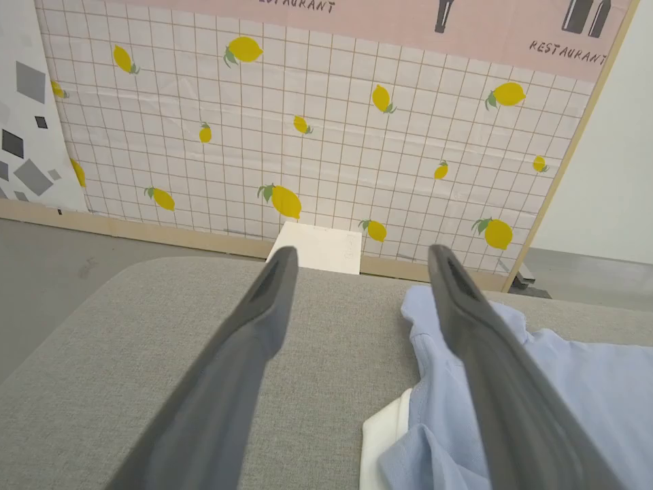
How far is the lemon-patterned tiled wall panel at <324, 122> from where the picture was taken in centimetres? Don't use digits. Seventy-eight centimetres
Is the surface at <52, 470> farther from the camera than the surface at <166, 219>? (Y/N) N
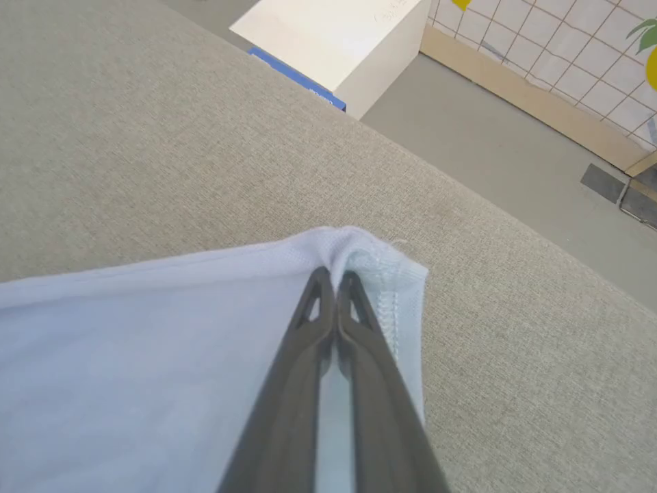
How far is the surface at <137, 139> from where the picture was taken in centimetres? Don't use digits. Twenty-three centimetres
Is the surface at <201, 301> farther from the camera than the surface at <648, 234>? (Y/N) N
